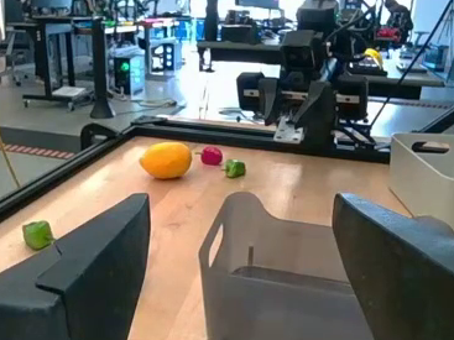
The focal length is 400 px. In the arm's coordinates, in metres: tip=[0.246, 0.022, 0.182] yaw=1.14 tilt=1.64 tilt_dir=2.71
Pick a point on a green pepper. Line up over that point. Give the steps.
Green pepper: pixel (37, 233)
Going straight down, the gripper lands: below the image
Offset right in the image ~ -0.187 m
Offset up in the image ~ 0.286 m
Image right, in the arm's axes = (cos(yaw), sin(yaw)) = (cos(1.14), sin(1.14)) = (0.418, 0.909)
Image up, in the arm's axes = (-sin(yaw), cos(yaw)) = (-0.909, 0.418)
Move = offset right * image right + offset up * image up = -0.187 * (0.418, 0.909) + 0.286 * (-0.909, 0.418) = (-0.338, -0.050) m
Goal = tip + move = (0.246, 0.022) + (-0.338, -0.050) = (-0.092, -0.028) m
Distance to move = sqrt((-0.338)**2 + (-0.050)**2) = 0.342 m
Lined up before moving (within 0.02 m)? 0.342 >= 0.02, so no
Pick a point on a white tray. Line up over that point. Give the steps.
White tray: pixel (453, 187)
Going straight down, the gripper lands: below the image
Offset right in the image ~ 0.266 m
Offset up in the image ~ 0.313 m
Image right, in the arm's axes = (cos(yaw), sin(yaw)) = (cos(1.14), sin(1.14)) = (0.418, 0.909)
Image up, in the arm's axes = (-sin(yaw), cos(yaw)) = (-0.909, 0.418)
Move = offset right * image right + offset up * image up = 0.266 * (0.418, 0.909) + 0.313 * (-0.909, 0.418) = (-0.173, 0.373) m
Goal = tip + move = (0.246, 0.022) + (-0.173, 0.373) = (0.073, 0.395) m
Distance to move = sqrt((-0.173)**2 + 0.373**2) = 0.411 m
Lined up before moving (within 0.02 m)? 0.411 >= 0.02, so no
